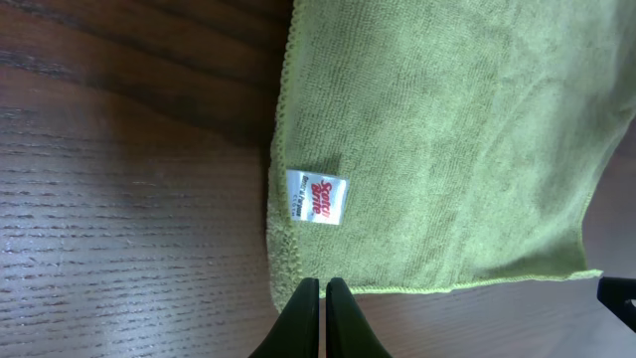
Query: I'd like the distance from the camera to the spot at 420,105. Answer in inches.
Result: It's roughly 6.3 inches from the lens.
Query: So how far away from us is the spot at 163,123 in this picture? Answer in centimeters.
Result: Roughly 11.1 centimeters from the viewpoint.
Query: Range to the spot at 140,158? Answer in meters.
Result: Looks like 0.111 meters.
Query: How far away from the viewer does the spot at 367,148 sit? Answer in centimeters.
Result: About 15.1 centimeters.
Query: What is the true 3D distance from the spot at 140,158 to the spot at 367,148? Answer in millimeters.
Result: It comes to 93 millimeters.
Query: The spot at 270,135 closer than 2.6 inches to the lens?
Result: No.
